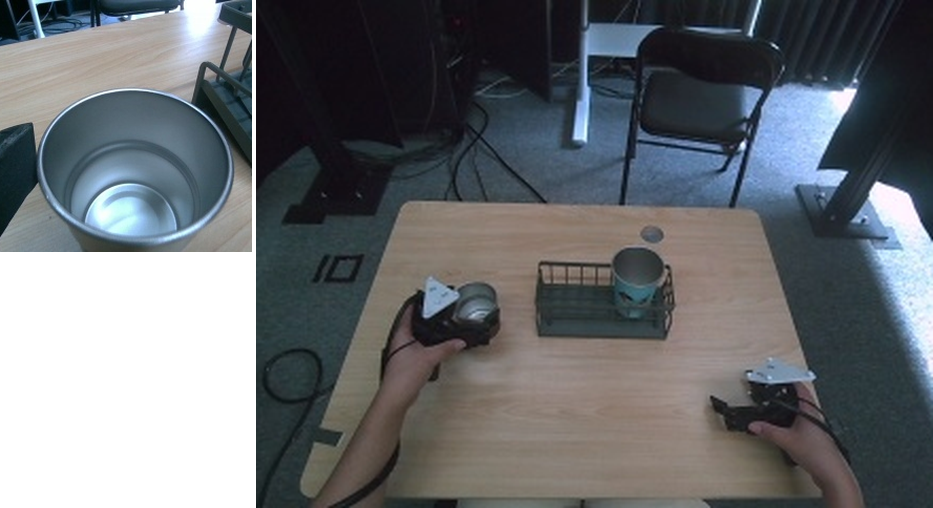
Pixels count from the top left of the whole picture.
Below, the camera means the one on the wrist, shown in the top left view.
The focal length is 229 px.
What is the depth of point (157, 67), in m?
0.29
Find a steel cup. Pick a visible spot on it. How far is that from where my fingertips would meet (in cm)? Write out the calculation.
Where the fingertips would meet: pixel (143, 141), depth ≈ 11.4 cm
Steel cup: pixel (136, 169), depth ≈ 15.6 cm
Forward = object depth - fingertip depth = 15.6 - 11.4 = 4.2 cm
Right of the fingertips ≈ -0.1 cm
Down from the fingertips ≈ 2.2 cm
Straight-line distance = √(forward² + right² + down²) = √(4.2² + (-0.1)² + 2.2²) = 4.7 cm
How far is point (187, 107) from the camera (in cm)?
11.3
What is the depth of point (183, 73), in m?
0.28
